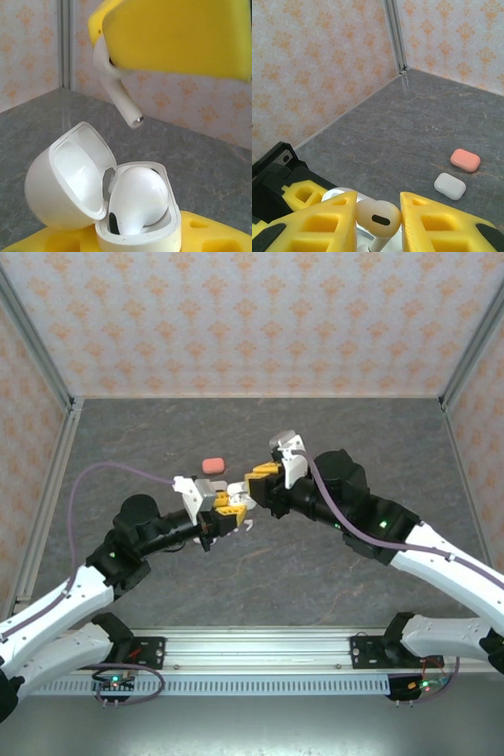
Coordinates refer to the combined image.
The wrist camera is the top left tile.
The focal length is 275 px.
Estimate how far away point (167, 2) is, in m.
0.065
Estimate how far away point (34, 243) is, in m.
0.065
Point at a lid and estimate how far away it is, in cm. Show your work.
Position in the image: (68, 182)
Endpoints: (46, 149), (102, 218)
Span in the image = sqrt((102 - 46)**2 + (218 - 149)**2) = 89 px
Real span ~ 2.0 cm
Distance = focal length * real span / span in the image = 275 * 2.0 / 89 = 6.2 cm
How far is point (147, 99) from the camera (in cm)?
82.5
